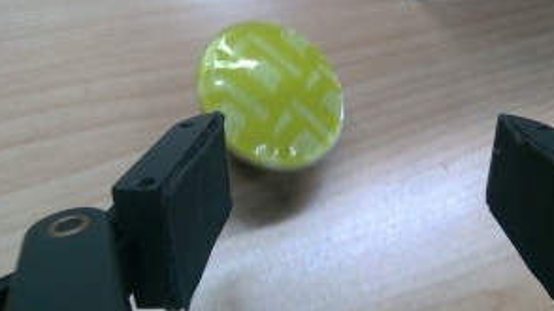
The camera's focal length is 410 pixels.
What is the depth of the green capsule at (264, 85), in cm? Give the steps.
Actual span ≈ 5.2 cm
Edges: (228, 28), (314, 161)
Apparent span = √((314 - 228)² + (161 - 28)²) = 158 px
Depth = focal length × actual span / apparent span = 410 × 5.2 / 158 = 13.5 cm
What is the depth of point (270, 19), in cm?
20.9
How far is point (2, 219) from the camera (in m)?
0.132
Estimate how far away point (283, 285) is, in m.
0.134
